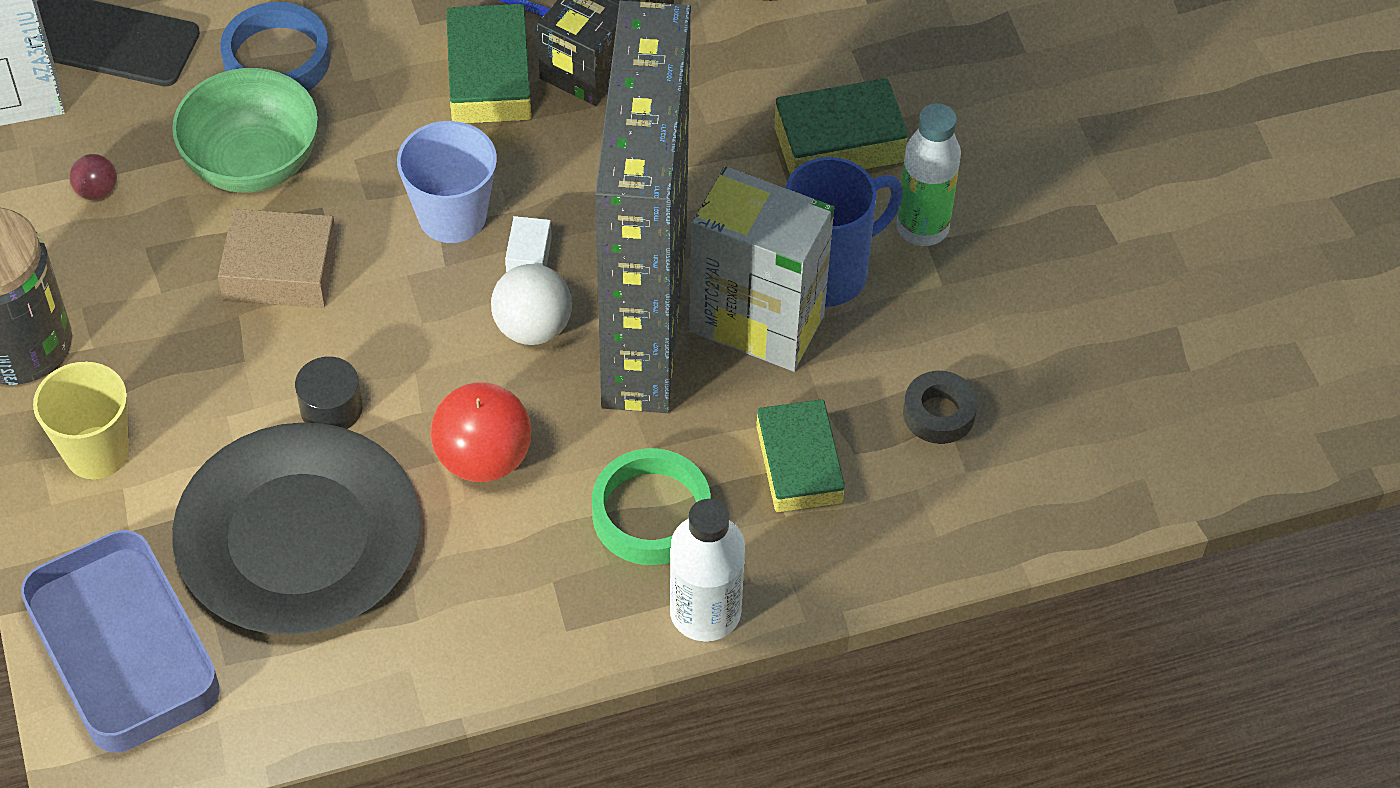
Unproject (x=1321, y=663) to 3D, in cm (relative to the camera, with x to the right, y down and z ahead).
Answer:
(67.3, 29.2, 287.5)

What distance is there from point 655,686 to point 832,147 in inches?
20.49

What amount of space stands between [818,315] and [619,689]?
37.5 centimetres

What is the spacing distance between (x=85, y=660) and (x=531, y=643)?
1.120ft

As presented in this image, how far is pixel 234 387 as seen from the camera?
2.179 meters

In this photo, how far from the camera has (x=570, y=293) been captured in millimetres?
2191

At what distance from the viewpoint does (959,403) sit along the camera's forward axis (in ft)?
7.113

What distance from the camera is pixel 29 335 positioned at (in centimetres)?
212.6

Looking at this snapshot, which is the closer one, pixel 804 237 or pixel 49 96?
pixel 804 237

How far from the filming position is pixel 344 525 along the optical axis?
82.82 inches

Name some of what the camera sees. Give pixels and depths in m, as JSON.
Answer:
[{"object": "box", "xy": [759, 267], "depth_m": 2.099}, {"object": "cylinder", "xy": [329, 392], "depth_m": 2.133}]

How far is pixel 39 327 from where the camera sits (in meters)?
2.128

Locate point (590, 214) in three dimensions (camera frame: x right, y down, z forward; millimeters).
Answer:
(-94, -154, 2284)

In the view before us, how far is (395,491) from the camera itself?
211.1cm

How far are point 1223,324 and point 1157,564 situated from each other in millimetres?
234

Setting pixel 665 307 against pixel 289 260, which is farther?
pixel 289 260

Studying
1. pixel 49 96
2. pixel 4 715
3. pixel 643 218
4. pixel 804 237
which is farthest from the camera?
pixel 4 715

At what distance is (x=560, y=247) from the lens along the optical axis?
7.427 feet
